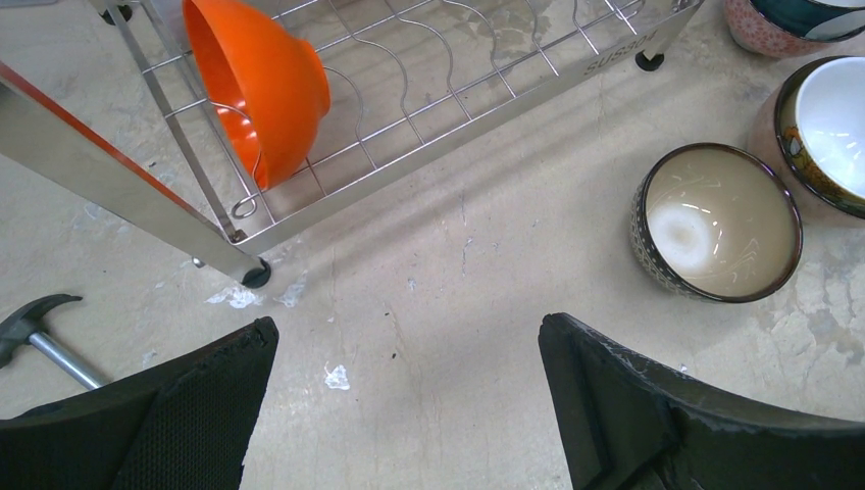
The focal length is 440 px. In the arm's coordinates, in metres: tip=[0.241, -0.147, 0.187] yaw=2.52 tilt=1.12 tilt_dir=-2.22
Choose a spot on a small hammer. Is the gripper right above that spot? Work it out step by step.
Small hammer: at (22, 327)
Where the gripper would land: (416, 354)
Offset right in the image ≈ -0.262 m
Offset up in the image ≈ 0.015 m
Image right, in the arm's axes = (cos(yaw), sin(yaw)) = (cos(2.52), sin(2.52)) = (-0.813, 0.582)
Image up, in the arm's axes = (-sin(yaw), cos(yaw)) = (-0.582, -0.813)
Move = offset right · image right + offset up · image up = -0.262 · (-0.813, 0.582) + 0.015 · (-0.582, -0.813) = (0.204, -0.165) m
Target = tip + move = (0.241, -0.147) + (0.204, -0.165) = (0.445, -0.312) m
Distance to move = √(0.204² + (-0.165)²) = 0.262 m
Lined up (within 0.02 m)? 0.262 ≥ 0.02, so no
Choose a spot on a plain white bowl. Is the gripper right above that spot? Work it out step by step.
Plain white bowl: at (830, 99)
Where the gripper would land: (416, 354)
Offset right in the image ≈ 0.310 m
Offset up in the image ≈ 0.184 m
Image right, in the arm's axes = (cos(yaw), sin(yaw)) = (cos(2.52), sin(2.52)) = (-0.813, 0.582)
Image up, in the arm's axes = (-sin(yaw), cos(yaw)) = (-0.582, -0.813)
Move = offset right · image right + offset up · image up = 0.310 · (-0.813, 0.582) + 0.184 · (-0.582, -0.813) = (-0.359, 0.031) m
Target = tip + move = (0.241, -0.147) + (-0.359, 0.031) = (-0.118, -0.116) m
Distance to move = √((-0.359)² + 0.031²) = 0.360 m
Lined up (within 0.02 m)? 0.360 ≥ 0.02, so no
